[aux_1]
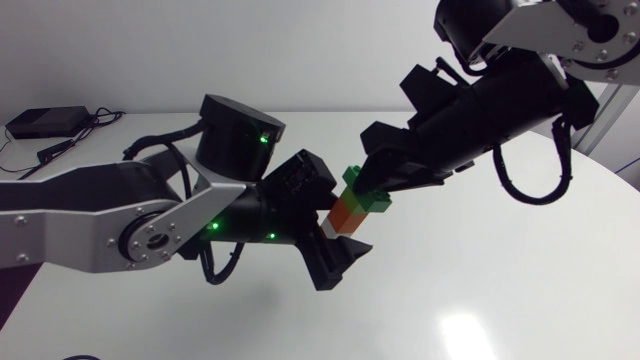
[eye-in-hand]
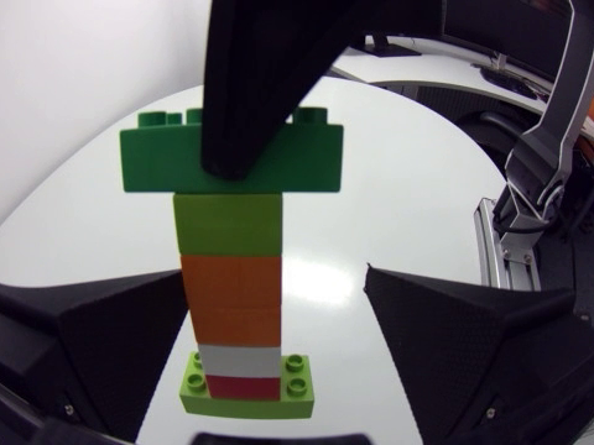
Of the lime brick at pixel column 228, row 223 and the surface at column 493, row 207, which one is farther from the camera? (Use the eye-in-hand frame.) the surface at column 493, row 207
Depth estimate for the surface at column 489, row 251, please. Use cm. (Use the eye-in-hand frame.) 31.0 centimetres
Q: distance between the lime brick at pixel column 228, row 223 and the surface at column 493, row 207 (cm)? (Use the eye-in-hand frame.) 41.3 centimetres
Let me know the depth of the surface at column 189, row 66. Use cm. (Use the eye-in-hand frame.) 87.5 centimetres
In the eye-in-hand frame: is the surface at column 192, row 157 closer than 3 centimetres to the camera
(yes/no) no
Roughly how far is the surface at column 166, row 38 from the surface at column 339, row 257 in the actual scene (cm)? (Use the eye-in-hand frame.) 88.3 centimetres
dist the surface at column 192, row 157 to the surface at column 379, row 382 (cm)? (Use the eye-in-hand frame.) 26.6 centimetres
